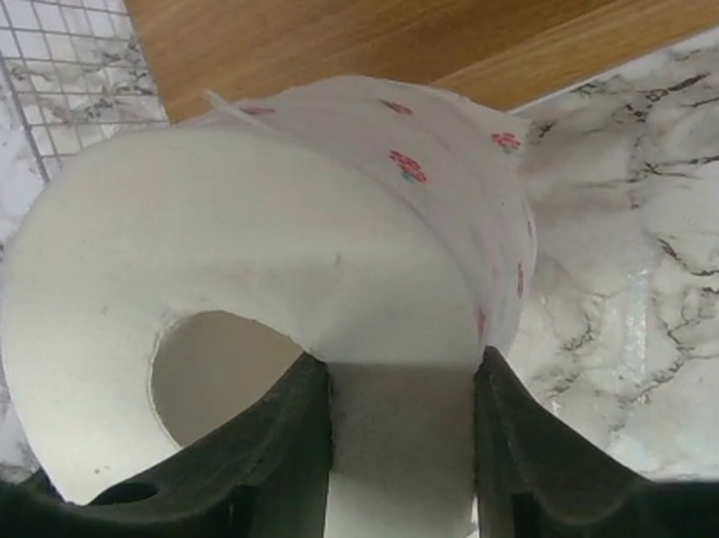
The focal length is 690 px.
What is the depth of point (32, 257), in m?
0.13
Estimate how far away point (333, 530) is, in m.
0.14
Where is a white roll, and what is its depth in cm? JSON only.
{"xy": [343, 219], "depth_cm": 12.0}
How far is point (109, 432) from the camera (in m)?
0.14
